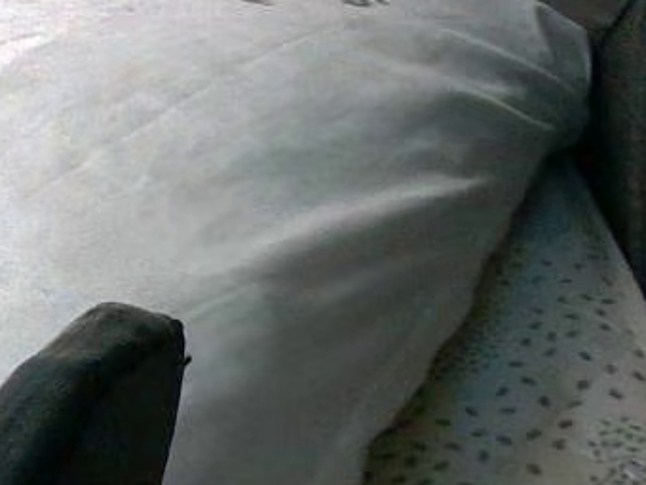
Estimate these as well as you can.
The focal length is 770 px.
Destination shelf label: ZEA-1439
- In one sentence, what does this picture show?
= It shows a close view of a large, rumpled pale cloth lying over a surface with small dark speckles, with a dark gripper finger at the lower left.
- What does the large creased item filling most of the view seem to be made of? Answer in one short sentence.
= It seems to be made of fabric.
- How far away from the viewer does the point at (147, 177) sit? (Unit: mm) Just the number.
= 272
- how far is it the point at (147, 177) to the point at (40, 16)
(Unit: mm) Just the number.
= 864
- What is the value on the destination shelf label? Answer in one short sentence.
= The destination shelf label is ZEA-1439.
- Report the depth value at the point at (312, 352). (Unit: mm) Just the number.
= 238
- Tell me how far into the scene the point at (40, 16) sits, measured from the camera. (Unit: mm) Just the number.
= 1037
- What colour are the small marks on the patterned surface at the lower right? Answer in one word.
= Black
